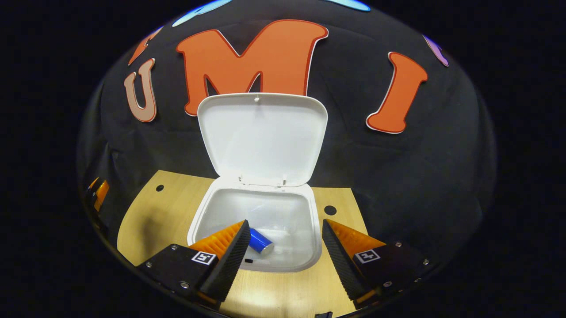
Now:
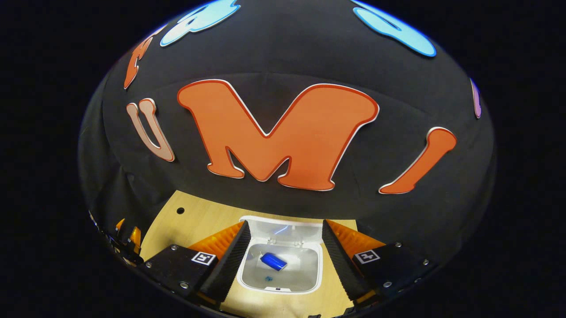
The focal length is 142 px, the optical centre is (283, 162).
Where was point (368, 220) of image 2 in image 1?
[365, 186]
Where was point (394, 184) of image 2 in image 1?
[381, 114]
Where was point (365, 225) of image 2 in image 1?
[363, 193]
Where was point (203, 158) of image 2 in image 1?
[182, 101]
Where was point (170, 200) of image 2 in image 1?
[150, 180]
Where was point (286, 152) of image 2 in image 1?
[257, 67]
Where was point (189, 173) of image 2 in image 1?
[167, 129]
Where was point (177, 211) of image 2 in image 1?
[157, 189]
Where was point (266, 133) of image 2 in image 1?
[239, 54]
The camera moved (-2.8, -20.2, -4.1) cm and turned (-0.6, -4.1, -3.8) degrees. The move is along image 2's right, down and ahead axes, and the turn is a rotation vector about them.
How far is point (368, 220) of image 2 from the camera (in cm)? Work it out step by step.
In image 1: (365, 186)
Lens distortion: too large to triangulate
Estimated depth ≈ 58.1 cm
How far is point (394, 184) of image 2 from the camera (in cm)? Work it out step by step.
In image 1: (381, 114)
Lens distortion: too large to triangulate
Estimated depth ≈ 31.0 cm
